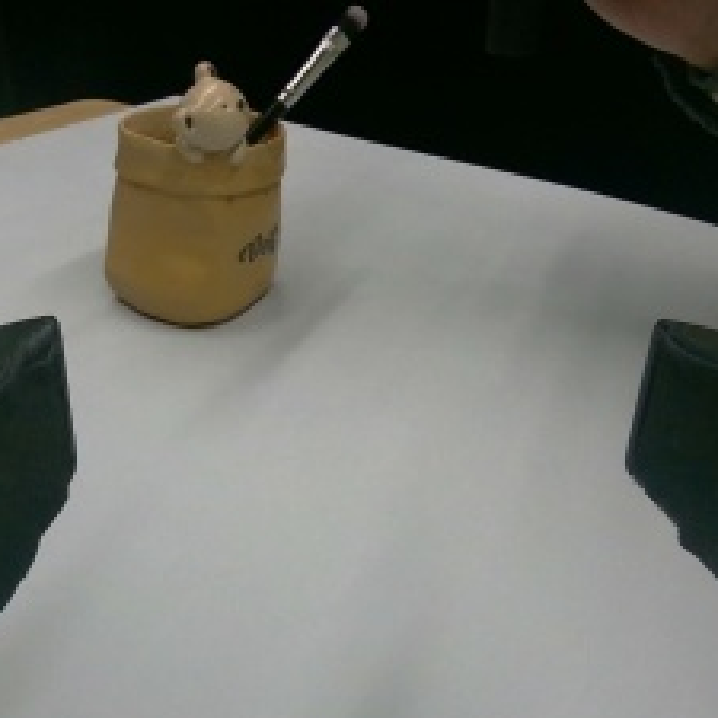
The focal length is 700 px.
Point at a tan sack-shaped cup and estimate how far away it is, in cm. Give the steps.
Location: (193, 240)
Opposite edges: (114, 209), (279, 226)
Apparent size = sqrt((279 - 114)^2 + (226 - 209)^2) = 166 px
Real size ≈ 7.3 cm
Distance from the camera = focal length * real size / apparent size = 700 * 7.3 / 166 = 30.8 cm
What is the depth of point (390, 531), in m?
0.22
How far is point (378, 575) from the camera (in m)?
0.21
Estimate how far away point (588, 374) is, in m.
0.32
